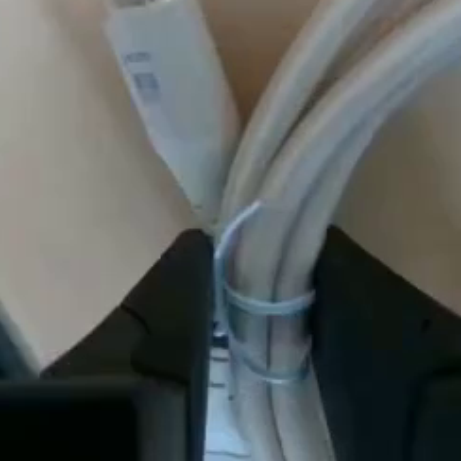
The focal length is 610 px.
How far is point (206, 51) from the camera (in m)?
0.086
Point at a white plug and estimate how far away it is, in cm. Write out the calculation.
Location: (159, 38)
Edge pixels: (132, 99), (220, 63)
Size in pixels = √((220 - 132)² + (99 - 63)²) = 95 px
True size ≈ 1.4 cm
Depth = focal length × true size / size in pixels = 610 × 1.4 / 95 = 9.0 cm
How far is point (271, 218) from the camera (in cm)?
8.7
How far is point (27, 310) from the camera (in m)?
0.107
